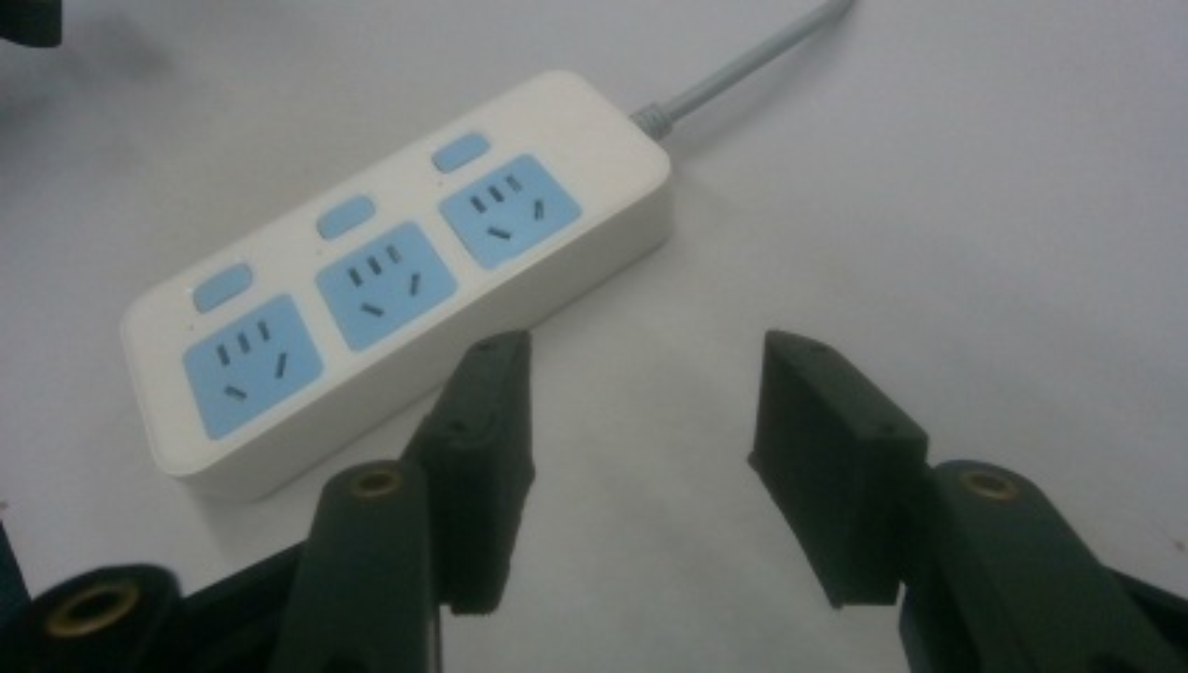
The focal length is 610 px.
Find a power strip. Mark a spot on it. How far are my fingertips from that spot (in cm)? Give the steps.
Where the fingertips would meet: at (641, 371), depth ≈ 11.2 cm
Power strip: at (315, 326), depth ≈ 17.2 cm
Forward = object depth - fingertip depth = 17.2 - 11.2 = 6.0 cm
Right of the fingertips ≈ -8.7 cm
Down from the fingertips ≈ -0.9 cm
Distance = √(forward² + right² + down²) = √(6.0² + (-8.7)² + (-0.9)²) = 10.6 cm
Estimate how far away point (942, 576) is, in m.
0.062
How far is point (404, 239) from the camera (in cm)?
18.4
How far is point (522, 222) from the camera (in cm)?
18.1
